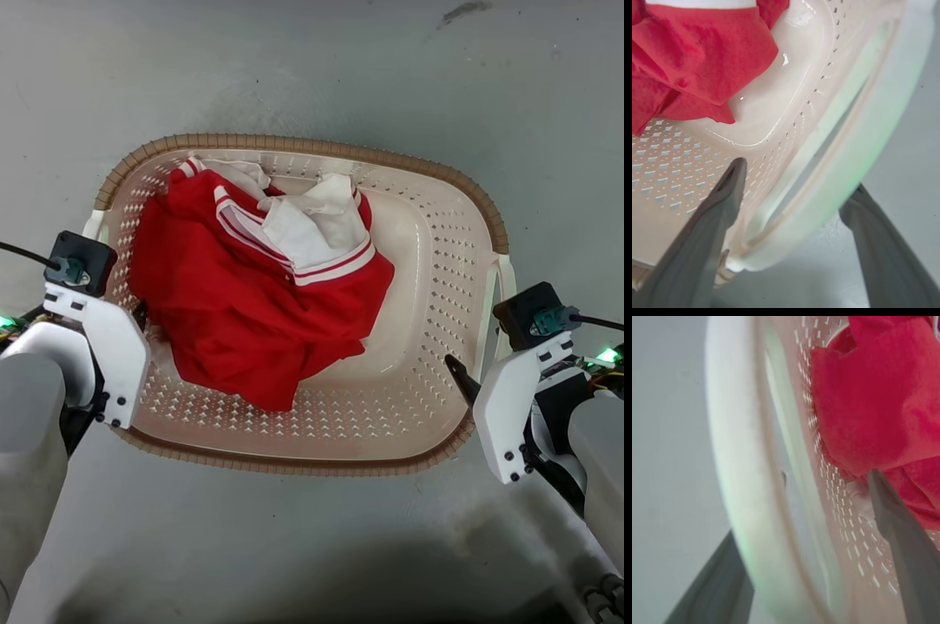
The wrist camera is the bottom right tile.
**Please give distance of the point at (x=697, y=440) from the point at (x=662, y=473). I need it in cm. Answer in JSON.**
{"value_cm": 6}

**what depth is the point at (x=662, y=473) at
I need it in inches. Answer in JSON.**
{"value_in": 11}

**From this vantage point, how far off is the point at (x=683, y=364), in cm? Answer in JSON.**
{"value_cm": 23}

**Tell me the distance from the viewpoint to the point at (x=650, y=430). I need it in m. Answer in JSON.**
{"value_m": 0.26}

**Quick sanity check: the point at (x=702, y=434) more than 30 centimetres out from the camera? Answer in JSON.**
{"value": false}

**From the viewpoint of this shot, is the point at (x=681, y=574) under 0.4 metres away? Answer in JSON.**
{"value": true}

